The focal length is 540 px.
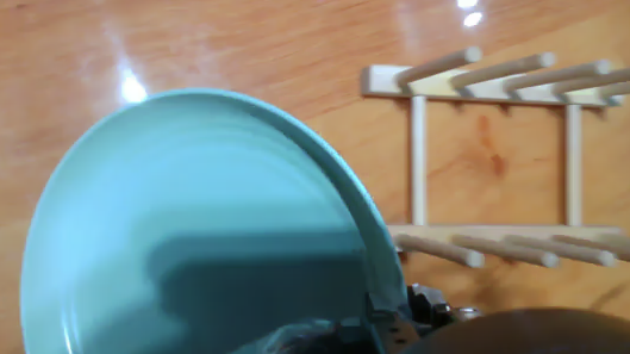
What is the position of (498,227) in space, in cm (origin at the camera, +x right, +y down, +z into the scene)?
(12.5, 3.4, 36.9)

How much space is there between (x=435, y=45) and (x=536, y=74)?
0.222ft

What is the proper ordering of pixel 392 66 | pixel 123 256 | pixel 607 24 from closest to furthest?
pixel 123 256 → pixel 392 66 → pixel 607 24

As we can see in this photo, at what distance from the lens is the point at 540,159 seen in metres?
0.38

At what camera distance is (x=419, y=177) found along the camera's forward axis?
365 millimetres

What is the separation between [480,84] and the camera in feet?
1.16

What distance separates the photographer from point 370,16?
35.7cm

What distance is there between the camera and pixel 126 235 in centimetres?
23.5

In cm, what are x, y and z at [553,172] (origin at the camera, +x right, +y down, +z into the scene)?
(16.8, -0.3, 38.4)

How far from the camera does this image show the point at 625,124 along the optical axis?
39.3 centimetres

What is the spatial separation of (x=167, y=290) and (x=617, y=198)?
1.068 feet

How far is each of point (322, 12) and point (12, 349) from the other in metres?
0.28

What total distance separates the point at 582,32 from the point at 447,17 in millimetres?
102

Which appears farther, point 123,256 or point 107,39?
point 107,39

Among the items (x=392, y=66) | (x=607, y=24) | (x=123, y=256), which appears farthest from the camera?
(x=607, y=24)

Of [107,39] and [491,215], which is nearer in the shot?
[107,39]

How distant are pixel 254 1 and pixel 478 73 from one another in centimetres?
14.6

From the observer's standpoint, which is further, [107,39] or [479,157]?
[479,157]

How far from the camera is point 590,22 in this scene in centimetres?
38.6

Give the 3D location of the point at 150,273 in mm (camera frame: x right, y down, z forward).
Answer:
(-72, 43, 237)

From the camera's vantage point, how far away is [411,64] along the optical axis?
0.36 m

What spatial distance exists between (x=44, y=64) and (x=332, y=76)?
0.577 feet

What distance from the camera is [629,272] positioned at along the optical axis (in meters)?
0.40
